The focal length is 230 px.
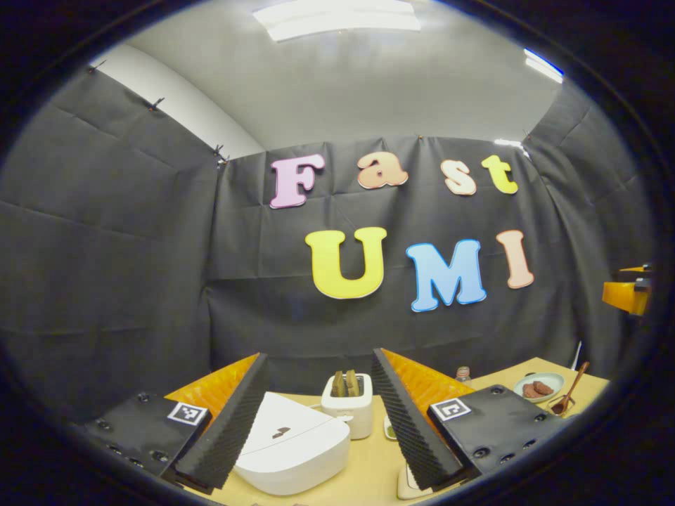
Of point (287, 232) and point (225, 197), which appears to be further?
point (225, 197)

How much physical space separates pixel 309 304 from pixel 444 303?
0.575 m

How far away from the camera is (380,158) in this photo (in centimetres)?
107.4

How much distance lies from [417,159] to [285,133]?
90.50 inches

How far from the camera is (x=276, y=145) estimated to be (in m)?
2.847

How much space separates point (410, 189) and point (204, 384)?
1087 mm

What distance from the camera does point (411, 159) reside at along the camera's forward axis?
103.9 centimetres

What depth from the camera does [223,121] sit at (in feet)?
6.434

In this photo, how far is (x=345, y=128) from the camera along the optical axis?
2.481m

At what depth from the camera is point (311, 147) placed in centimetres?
118.8

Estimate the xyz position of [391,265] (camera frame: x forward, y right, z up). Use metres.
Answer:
(0.914, 0.228, -0.058)

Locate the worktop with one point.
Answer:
[368, 471]

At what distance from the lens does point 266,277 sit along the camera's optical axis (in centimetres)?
96.9

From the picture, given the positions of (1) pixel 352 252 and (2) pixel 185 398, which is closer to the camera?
(2) pixel 185 398

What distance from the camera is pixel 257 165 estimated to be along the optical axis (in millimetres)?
1203

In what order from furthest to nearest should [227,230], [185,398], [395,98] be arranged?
[395,98] > [227,230] > [185,398]

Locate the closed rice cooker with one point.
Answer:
(292,450)

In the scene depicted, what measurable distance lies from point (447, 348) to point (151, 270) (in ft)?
4.280

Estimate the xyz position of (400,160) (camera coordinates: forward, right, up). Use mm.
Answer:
(1048, 337, 543)

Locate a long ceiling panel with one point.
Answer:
(336, 18)
